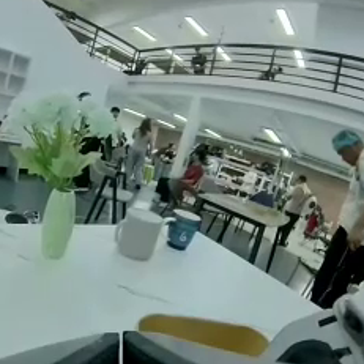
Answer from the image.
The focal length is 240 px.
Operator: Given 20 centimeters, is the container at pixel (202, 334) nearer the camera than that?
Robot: No.
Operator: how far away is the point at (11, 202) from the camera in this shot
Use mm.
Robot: Approximately 2203 millimeters.
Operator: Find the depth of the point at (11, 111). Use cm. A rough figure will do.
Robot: Approximately 27 centimeters.
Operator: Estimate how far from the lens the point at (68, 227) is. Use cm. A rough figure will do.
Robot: Approximately 37 centimeters.
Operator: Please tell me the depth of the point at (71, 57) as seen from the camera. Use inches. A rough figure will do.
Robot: Approximately 142 inches.
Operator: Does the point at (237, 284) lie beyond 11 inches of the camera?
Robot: Yes.
